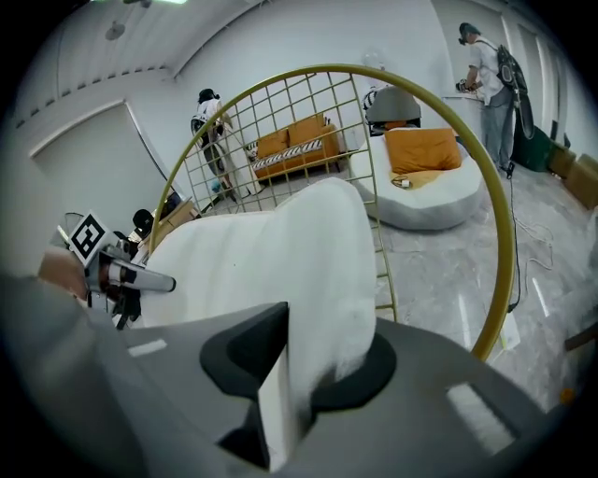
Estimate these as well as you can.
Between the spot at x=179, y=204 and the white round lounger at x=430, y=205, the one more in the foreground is the white round lounger at x=430, y=205.
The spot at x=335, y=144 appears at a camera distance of 5 feet.
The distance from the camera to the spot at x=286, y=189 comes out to 5 feet.
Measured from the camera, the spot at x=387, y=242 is 2 feet away.
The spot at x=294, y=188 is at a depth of 5 feet.
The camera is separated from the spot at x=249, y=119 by 6 feet.
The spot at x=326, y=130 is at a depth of 4 feet.
